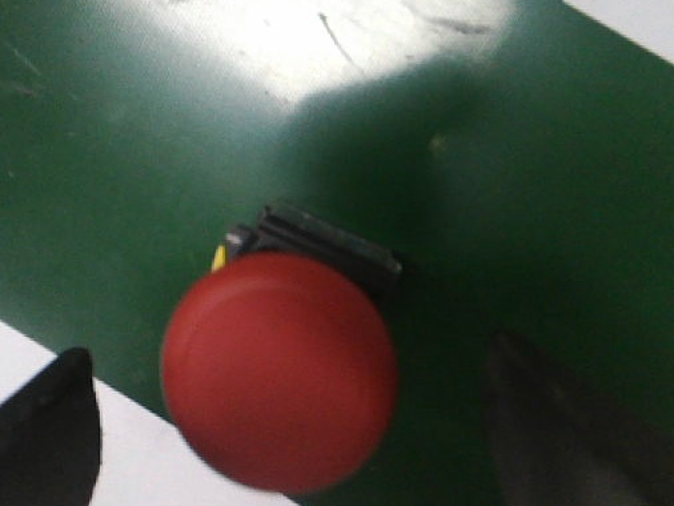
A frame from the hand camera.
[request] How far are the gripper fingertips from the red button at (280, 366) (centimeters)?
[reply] About 2 cm
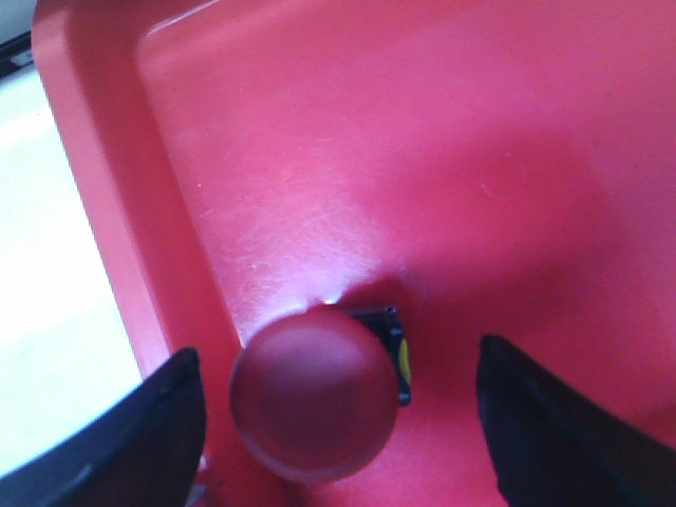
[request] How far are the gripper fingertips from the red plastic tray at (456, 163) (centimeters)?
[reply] About 9 cm
